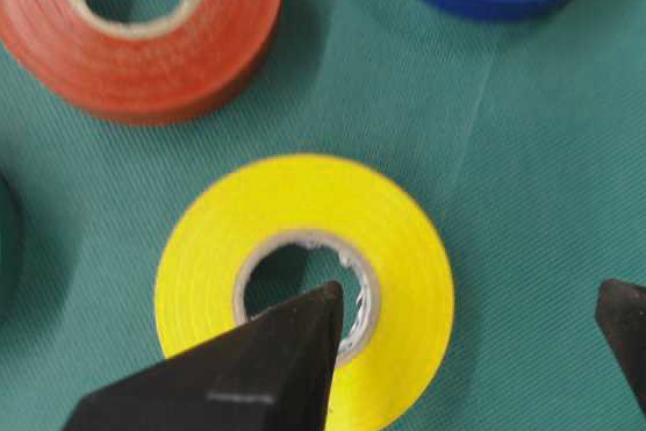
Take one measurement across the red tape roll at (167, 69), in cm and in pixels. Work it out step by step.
Actual span ≈ 6.0 cm
Edges: (14, 55), (264, 55)
Span in pixels = 264 - 14 = 250 px
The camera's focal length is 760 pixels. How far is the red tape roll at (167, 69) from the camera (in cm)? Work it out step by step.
Distance = focal length * actual span / span in pixels = 760 * 6.0 / 250 = 18.2 cm
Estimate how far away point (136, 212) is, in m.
0.200
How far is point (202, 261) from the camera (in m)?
0.183
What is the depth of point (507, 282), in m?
0.208
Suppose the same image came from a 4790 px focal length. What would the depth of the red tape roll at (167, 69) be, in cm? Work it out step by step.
Distance = focal length * actual span / span in pixels = 4790 * 6.0 / 250 = 115.0 cm
